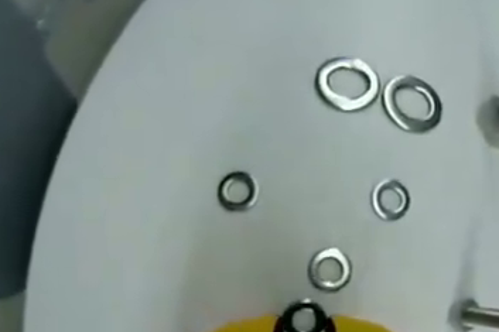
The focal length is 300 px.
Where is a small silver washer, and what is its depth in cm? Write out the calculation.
Pixel: (330, 255)
Edges: (310, 280), (348, 261)
Apparent size = √((348 - 310)² + (280 - 261)²) = 42 px
Actual size ≈ 1.9 cm
Depth = focal length · actual size / apparent size = 300 · 1.9 / 42 = 13.6 cm
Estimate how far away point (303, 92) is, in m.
0.152
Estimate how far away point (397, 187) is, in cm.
13.7
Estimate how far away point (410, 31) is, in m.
0.167
